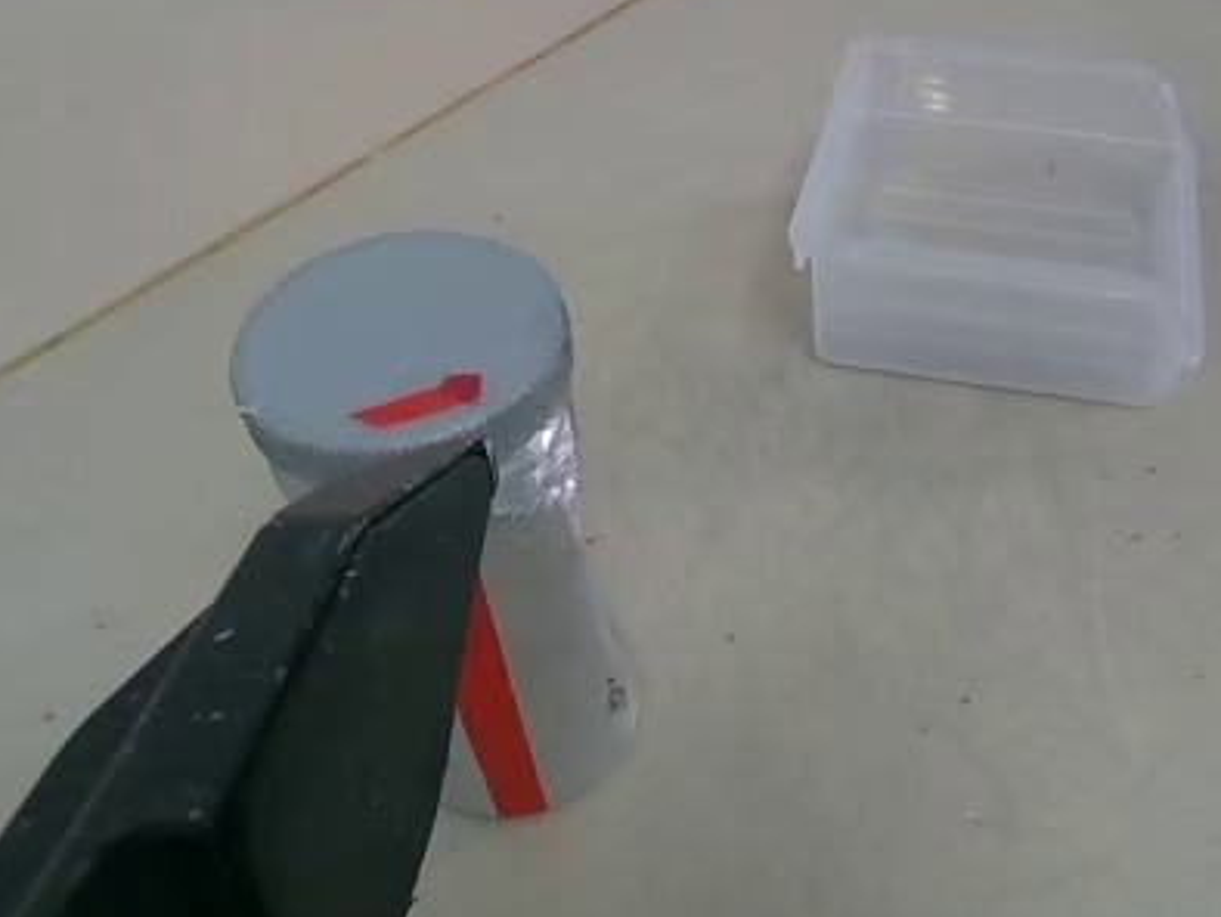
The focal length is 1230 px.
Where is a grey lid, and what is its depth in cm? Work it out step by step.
Pixel: (388, 314)
Endpoints: (231, 380), (569, 319)
Size in pixels = sqrt((569 - 231)^2 + (380 - 319)^2) = 343 px
Real size ≈ 4.5 cm
Distance from the camera = focal length * real size / size in pixels = 1230 * 4.5 / 343 = 16.1 cm
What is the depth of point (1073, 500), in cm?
27.7
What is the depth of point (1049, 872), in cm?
21.8
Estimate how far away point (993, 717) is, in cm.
24.0
